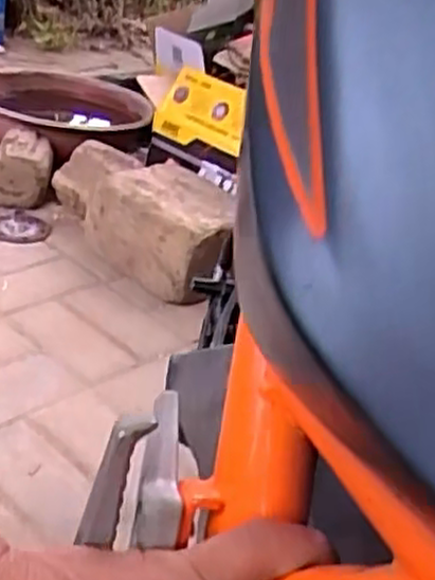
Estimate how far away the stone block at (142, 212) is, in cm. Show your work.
Opposite edges: (57, 171), (217, 262)
Real size ≈ 31.3 cm
Size in pixels = sqrt((217 - 57)^2 + (262 - 171)^2) = 184 px
Focal length ≈ 800 px
Depth = focal length * real size / size in pixels = 800 * 31.3 / 184 = 136.1 cm
